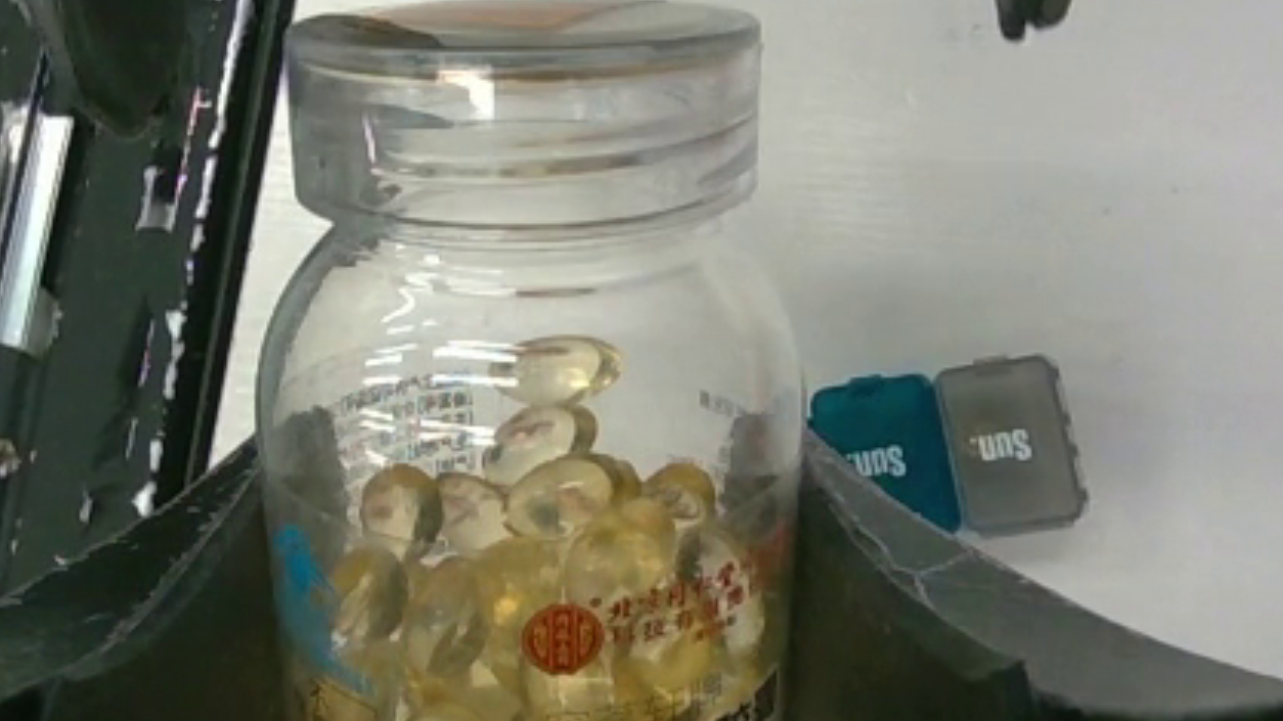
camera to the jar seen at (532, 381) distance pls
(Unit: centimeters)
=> 8.8 centimeters
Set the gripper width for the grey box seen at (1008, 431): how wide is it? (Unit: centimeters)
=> 2.6 centimeters
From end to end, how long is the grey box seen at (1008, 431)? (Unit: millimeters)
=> 39 millimeters
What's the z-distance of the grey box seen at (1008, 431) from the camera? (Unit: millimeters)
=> 272 millimeters
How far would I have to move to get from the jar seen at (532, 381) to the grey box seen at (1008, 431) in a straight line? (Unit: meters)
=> 0.213 meters
